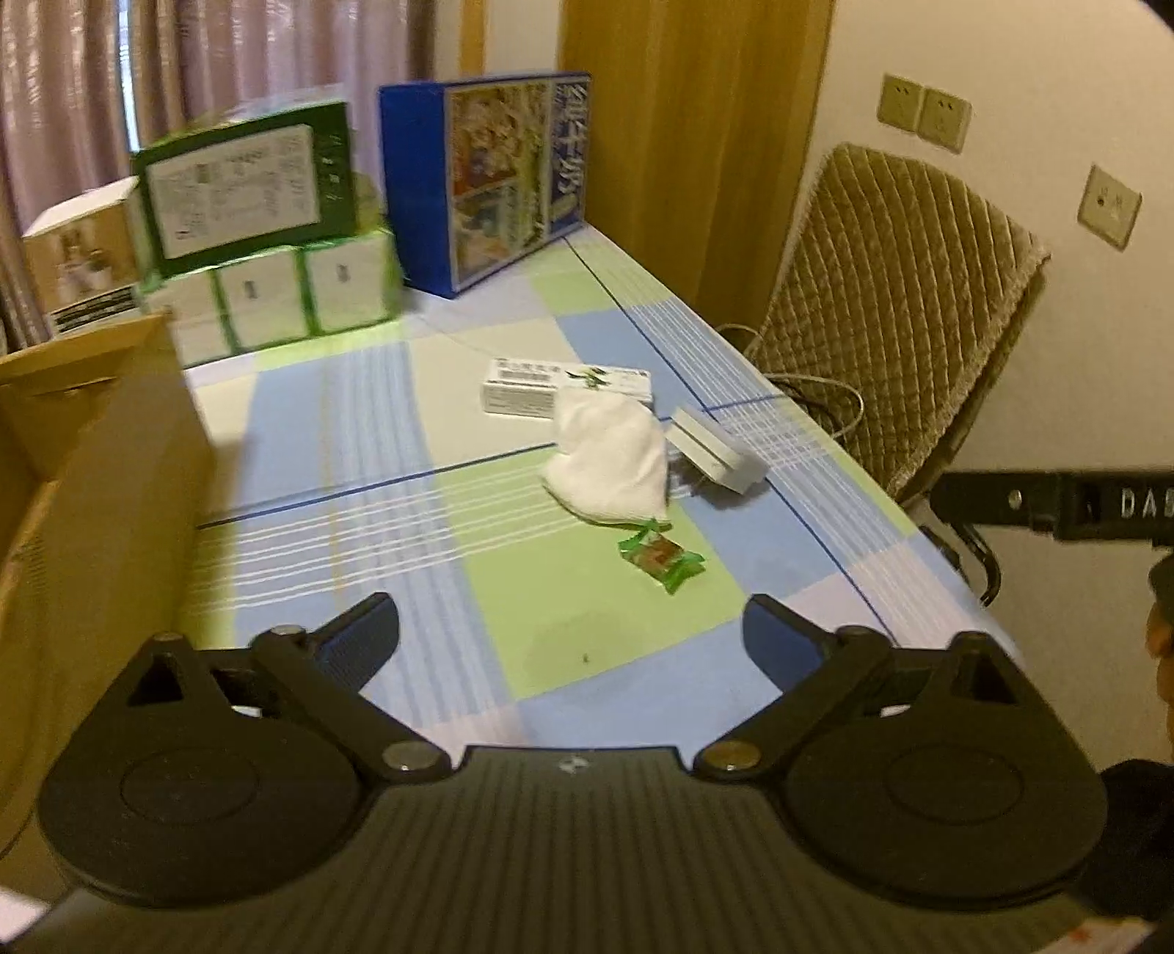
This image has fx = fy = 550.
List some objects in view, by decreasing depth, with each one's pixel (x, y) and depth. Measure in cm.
beige quilted chair: [901, 285], 69.9 cm
wall power socket: [899, 106], 62.6 cm
wall power socket: [944, 121], 56.7 cm
blue milk box: [481, 174], 49.7 cm
small white box: [349, 280], 46.4 cm
small white box: [264, 303], 44.1 cm
small white box: [199, 335], 42.7 cm
small white box: [514, 387], 40.4 cm
green and white box: [220, 194], 35.8 cm
white cloth: [609, 465], 34.3 cm
small white box: [726, 459], 33.0 cm
green wrapped candy: [662, 558], 31.6 cm

